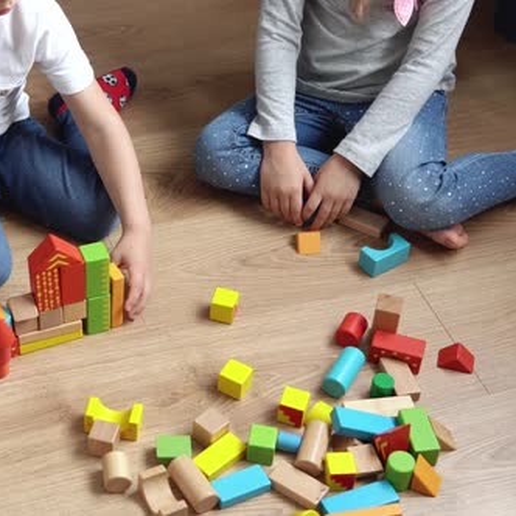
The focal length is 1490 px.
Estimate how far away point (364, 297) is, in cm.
151.6
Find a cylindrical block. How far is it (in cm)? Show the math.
Position in the image: (313, 448)
Edge pixels: (306, 473), (319, 420)
Size in the image = √((319 − 306)² + (473 − 420)²) = 55 px
Actual size ≈ 4.9 cm
Depth = focal length × actual size ÷ size in the image = 1490 × 4.9 ÷ 55 = 132.7 cm
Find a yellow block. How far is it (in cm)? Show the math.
Position in the image: (115, 417)
Edge pixels: (84, 409), (140, 425)
Size in the image = √((140 − 84)² + (425 − 409)²) = 58 px
Actual size ≈ 5.3 cm
Depth = focal length × actual size ÷ size in the image = 1490 × 5.3 ÷ 58 = 136.2 cm
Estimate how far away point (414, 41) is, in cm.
160.2
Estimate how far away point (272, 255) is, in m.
1.57
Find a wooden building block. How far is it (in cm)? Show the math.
Position in the image: (241, 485)
Edge pixels: (218, 495), (268, 476)
Size in the image = √((268 − 218)² + (495 − 476)²) = 53 px
Actual size ≈ 4.7 cm
Depth = focal length × actual size ÷ size in the image = 1490 × 4.7 ÷ 53 = 132.1 cm
